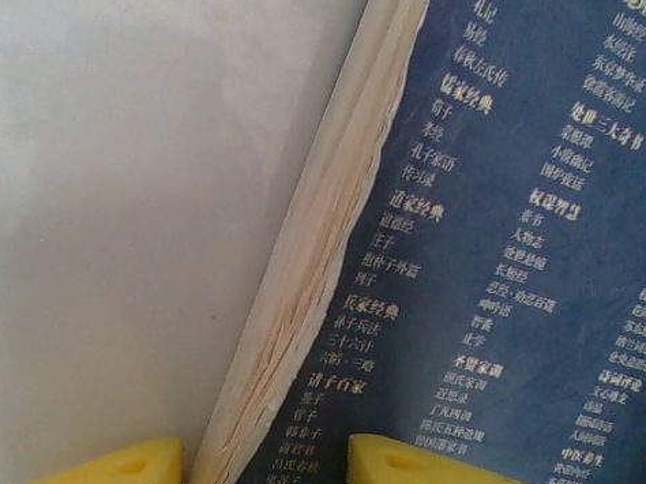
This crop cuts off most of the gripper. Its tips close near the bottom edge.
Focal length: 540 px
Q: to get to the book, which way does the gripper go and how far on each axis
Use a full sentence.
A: Measured from the fingertips in the gripper frame, the book lies 3.4 centimeters right, 2.9 centimeters up and 0.7 centimeters forward.
